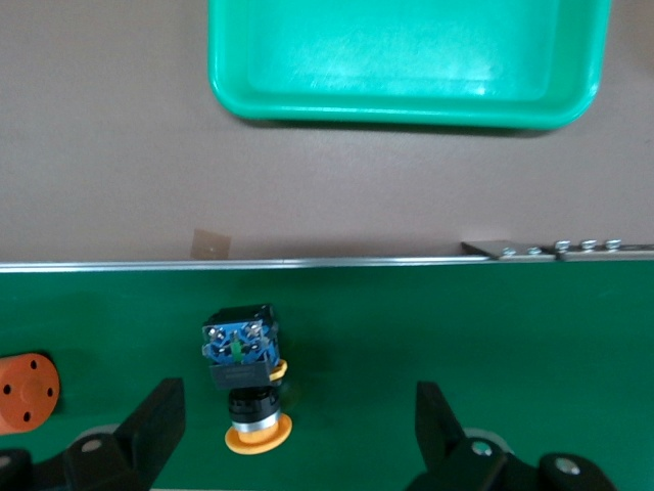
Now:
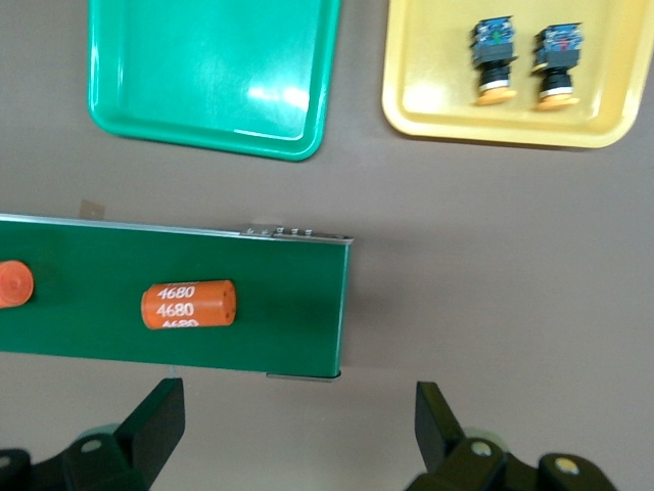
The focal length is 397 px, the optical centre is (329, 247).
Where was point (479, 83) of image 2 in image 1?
out of view
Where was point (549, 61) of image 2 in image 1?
out of view
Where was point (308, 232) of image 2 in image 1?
[612, 245]
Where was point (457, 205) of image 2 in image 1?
out of view
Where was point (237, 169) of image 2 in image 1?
[439, 157]
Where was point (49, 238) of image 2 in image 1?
[166, 295]
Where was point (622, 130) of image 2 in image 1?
out of view
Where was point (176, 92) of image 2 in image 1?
[339, 46]
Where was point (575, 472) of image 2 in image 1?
on the gripper
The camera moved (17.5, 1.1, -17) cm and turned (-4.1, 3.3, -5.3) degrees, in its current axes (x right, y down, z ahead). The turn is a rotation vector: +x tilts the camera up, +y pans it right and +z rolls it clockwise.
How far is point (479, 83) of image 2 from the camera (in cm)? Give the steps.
Same point in image 1: out of view, so can't triangulate
Estimated depth ≈ 42.2 cm
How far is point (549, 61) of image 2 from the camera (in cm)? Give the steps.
Same point in image 1: out of view, so can't triangulate
Estimated depth ≈ 39.8 cm
